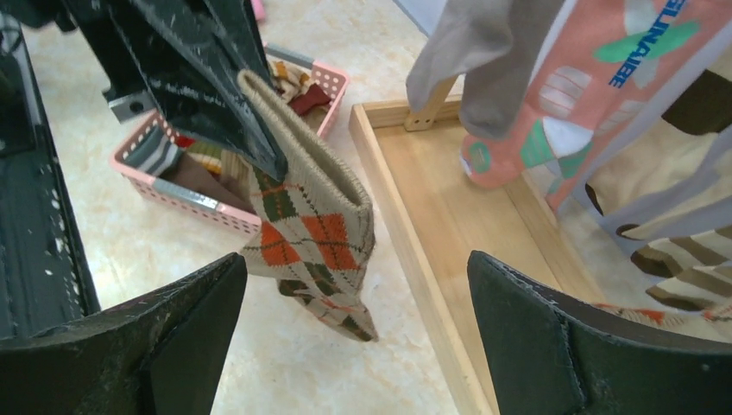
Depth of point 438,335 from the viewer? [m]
About 0.452 meters from the camera.
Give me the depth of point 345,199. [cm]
It's roughly 12.6 centimeters from the lens.
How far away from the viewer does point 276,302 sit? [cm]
Roughly 46.4 centimeters.
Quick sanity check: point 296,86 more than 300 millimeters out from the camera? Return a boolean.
True
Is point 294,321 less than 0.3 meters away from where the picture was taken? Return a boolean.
False
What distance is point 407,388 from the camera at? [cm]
44.0 centimeters from the camera.
